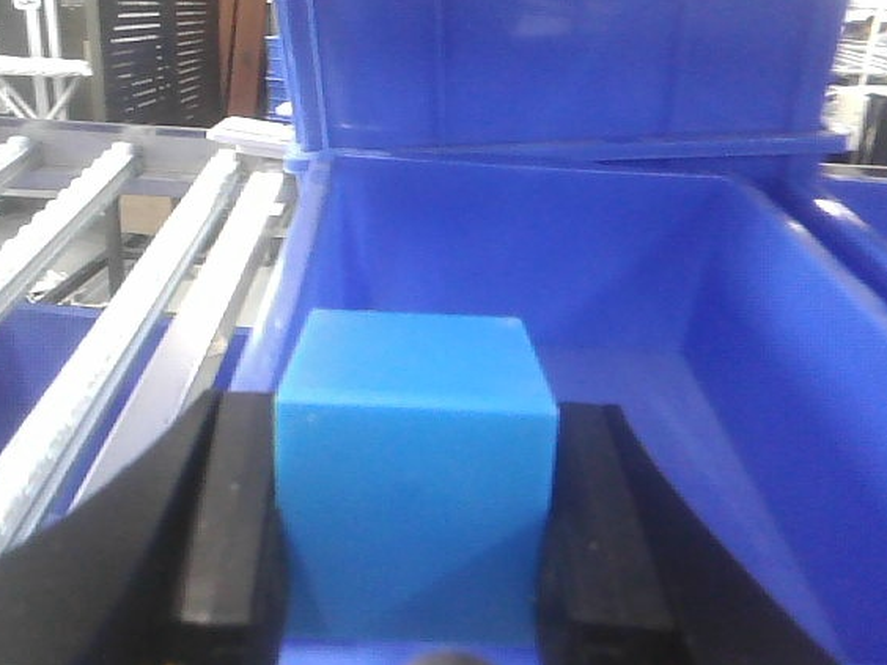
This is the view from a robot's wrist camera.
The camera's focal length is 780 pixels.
More than 5.2 cm wide: is that true of the blue block?
A: No
B: Yes
Answer: A: No
Figure out whether the blue block or the blue bin is nearer the camera.
A: the blue block
B: the blue bin
Answer: A: the blue block
